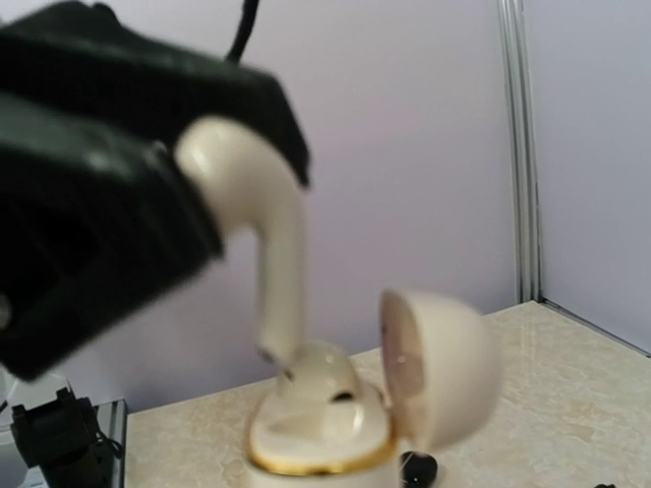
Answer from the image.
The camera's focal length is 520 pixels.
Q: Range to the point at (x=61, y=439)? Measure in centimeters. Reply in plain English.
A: 48.1 cm.
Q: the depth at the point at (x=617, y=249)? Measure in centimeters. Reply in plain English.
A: It's roughly 72.1 cm from the lens.
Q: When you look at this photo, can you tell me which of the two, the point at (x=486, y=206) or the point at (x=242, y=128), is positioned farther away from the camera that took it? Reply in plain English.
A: The point at (x=486, y=206) sits farther back.
